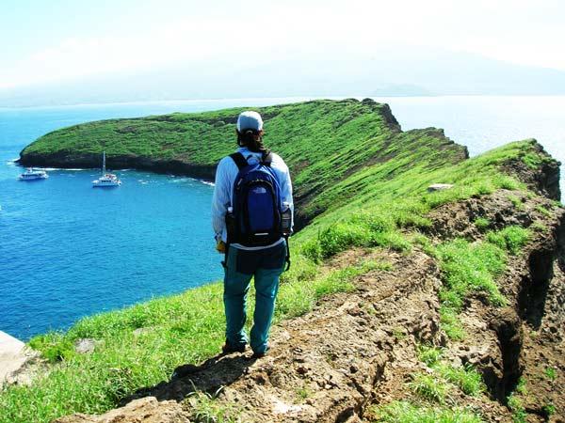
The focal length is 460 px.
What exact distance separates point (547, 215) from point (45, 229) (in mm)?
76970

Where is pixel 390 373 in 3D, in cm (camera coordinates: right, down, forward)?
(184, 277, 792)

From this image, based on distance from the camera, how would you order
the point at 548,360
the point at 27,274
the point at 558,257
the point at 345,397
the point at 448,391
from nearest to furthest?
the point at 345,397
the point at 448,391
the point at 548,360
the point at 558,257
the point at 27,274

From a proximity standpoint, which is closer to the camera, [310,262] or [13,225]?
[310,262]

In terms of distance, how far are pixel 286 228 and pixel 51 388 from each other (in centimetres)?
418

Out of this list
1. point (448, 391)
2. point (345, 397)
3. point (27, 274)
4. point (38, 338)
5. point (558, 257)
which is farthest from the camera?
point (27, 274)

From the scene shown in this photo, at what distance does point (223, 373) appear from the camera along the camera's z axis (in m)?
6.48

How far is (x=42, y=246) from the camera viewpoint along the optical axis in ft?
219

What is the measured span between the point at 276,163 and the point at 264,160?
207mm

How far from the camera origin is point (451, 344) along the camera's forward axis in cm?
988

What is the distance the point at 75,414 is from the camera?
219 inches

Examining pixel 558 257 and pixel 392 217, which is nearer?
pixel 392 217

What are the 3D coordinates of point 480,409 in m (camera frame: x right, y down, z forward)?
(3.41, 3.41, 7.98)

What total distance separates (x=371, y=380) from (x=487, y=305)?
224 inches

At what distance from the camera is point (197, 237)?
71.3 m

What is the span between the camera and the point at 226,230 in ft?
21.9

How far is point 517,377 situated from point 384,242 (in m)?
4.79

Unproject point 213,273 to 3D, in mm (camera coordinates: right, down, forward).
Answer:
(-8219, 7325, 55125)

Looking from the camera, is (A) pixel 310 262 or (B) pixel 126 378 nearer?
(B) pixel 126 378

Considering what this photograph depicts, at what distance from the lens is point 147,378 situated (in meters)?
6.80

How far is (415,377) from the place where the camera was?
7.95 m

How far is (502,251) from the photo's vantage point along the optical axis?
1446cm

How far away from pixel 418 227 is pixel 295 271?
4586 mm
